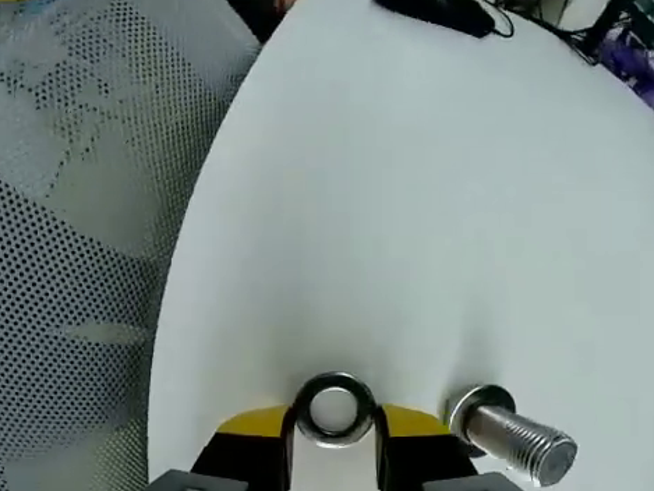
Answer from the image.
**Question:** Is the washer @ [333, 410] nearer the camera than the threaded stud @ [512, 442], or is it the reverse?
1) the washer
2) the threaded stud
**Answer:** 2

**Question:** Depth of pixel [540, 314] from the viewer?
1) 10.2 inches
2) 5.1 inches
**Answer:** 2

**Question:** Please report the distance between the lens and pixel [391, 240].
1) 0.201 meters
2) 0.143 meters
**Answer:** 2

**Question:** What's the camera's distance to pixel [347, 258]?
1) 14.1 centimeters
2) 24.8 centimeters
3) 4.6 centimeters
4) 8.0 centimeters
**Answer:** 1

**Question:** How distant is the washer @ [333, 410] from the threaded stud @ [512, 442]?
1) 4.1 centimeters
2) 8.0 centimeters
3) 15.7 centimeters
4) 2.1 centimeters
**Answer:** 2

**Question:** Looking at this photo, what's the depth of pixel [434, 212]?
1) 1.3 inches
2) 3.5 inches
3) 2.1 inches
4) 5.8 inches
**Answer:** 4

